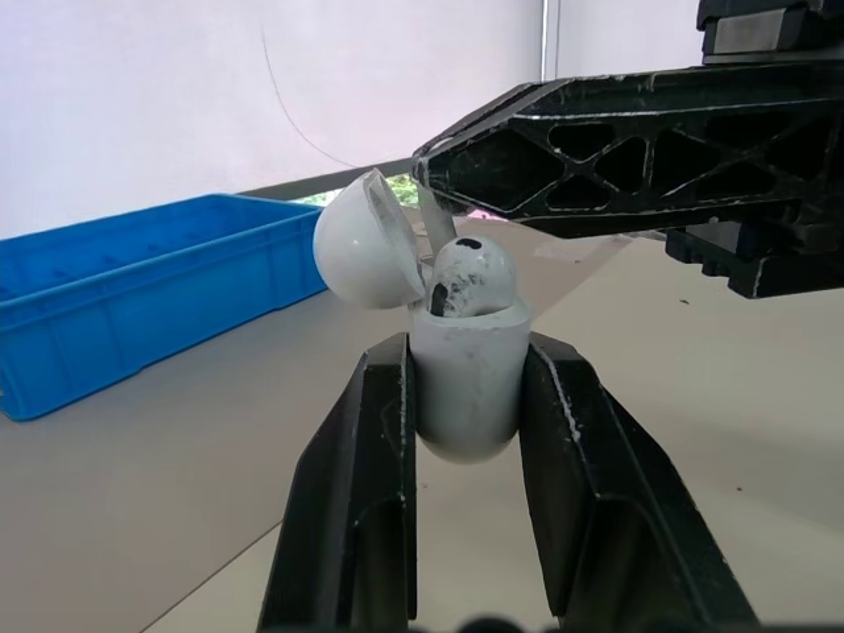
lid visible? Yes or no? yes
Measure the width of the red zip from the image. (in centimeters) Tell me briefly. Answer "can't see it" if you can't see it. can't see it
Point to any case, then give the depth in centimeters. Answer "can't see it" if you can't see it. (468,383), 7.9 centimeters
